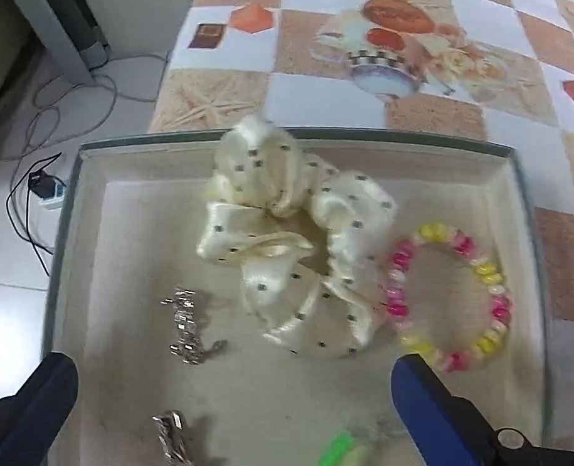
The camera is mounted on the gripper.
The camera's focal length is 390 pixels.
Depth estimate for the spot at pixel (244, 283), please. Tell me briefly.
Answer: I'd say 14.8 cm.
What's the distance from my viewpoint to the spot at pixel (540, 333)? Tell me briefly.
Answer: It's roughly 13.9 cm from the lens.
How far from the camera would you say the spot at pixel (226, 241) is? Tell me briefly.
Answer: The camera is 15.2 cm from the spot at pixel (226, 241).
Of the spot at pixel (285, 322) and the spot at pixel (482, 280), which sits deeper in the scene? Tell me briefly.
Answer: Farther: the spot at pixel (482, 280)
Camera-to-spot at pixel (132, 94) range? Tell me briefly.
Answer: The spot at pixel (132, 94) sits about 89.5 cm away.
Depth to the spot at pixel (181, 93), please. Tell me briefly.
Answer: It's roughly 21.1 cm from the lens.
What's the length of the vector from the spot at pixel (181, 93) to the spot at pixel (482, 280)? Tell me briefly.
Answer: Roughly 19.2 cm in a straight line.
